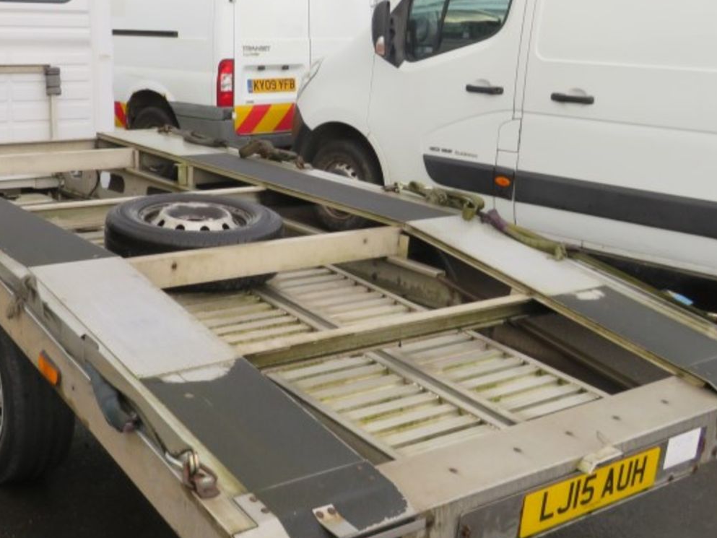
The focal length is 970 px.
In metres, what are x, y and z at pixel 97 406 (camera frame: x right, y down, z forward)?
(-0.65, 0.34, 2.37)

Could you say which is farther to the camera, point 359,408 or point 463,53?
point 463,53

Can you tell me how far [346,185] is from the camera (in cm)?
469

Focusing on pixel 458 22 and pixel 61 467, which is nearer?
pixel 61 467

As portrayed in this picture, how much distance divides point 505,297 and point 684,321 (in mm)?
586

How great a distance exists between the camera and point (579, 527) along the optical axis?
3543mm

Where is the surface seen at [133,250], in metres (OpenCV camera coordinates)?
(-0.89, -0.07, 3.75)

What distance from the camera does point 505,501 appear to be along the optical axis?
2302mm

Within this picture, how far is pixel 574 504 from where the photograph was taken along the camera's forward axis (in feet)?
8.15

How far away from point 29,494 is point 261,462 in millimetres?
1586

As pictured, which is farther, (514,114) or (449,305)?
(514,114)

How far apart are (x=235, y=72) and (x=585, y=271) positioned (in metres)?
4.84

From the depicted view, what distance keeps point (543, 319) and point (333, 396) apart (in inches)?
36.3

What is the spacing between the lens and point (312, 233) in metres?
4.36

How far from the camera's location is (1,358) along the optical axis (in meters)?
3.11

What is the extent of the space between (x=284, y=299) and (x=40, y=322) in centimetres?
132

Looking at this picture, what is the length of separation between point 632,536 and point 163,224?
2124 mm

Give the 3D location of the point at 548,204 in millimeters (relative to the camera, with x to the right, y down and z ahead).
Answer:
(1091, -376, 5768)

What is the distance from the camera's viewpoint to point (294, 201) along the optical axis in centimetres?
489

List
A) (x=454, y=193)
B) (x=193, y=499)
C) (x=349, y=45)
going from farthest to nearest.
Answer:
(x=349, y=45) > (x=454, y=193) > (x=193, y=499)

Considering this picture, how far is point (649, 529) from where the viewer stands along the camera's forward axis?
3556 millimetres

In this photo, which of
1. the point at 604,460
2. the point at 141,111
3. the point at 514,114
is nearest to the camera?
the point at 604,460

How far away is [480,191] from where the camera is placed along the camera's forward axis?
20.1 feet
